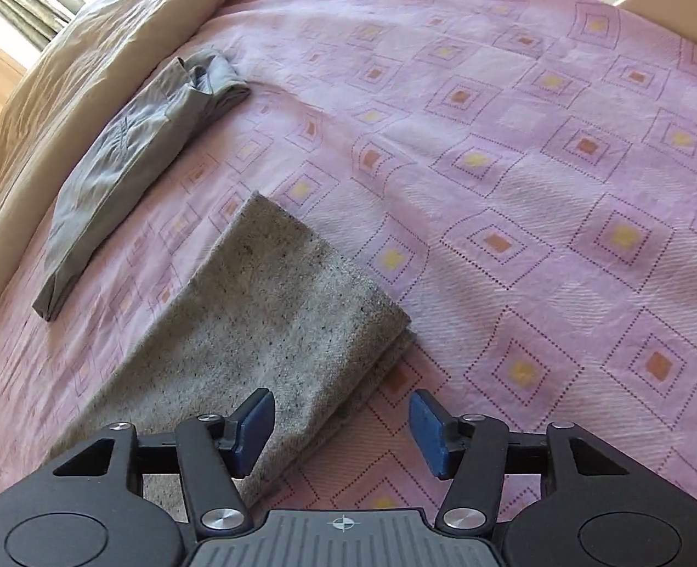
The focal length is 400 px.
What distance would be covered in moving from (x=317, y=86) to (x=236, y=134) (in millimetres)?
86

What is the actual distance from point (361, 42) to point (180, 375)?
11.69 inches

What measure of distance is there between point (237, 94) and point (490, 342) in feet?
1.126

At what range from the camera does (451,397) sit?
16.2 centimetres

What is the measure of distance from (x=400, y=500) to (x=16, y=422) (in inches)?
19.04

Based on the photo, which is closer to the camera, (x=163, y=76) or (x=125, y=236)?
(x=125, y=236)

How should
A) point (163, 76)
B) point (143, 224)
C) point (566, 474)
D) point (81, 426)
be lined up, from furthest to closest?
point (163, 76) > point (143, 224) > point (81, 426) > point (566, 474)

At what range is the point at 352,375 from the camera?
16.8cm

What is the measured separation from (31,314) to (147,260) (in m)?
0.301

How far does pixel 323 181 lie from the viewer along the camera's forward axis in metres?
0.249

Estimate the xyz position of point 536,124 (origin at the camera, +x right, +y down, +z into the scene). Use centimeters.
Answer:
(10.3, -8.9, 19.7)

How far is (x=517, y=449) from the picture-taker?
8.5 centimetres

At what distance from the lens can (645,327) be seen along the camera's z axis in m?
0.130

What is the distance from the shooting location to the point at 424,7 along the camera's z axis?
0.301 m

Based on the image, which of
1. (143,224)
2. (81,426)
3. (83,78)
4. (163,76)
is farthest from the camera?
(83,78)

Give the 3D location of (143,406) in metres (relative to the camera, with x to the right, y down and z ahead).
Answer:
(-0.135, 0.079, 0.236)

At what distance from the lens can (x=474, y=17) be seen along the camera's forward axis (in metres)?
0.268

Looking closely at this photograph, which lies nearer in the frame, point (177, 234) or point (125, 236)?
point (177, 234)

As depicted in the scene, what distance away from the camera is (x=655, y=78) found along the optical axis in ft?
0.567

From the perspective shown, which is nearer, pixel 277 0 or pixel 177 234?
pixel 177 234

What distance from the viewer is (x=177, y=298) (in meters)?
0.247

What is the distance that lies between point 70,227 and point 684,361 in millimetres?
536

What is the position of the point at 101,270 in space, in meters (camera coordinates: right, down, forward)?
(-0.248, -0.016, 0.357)
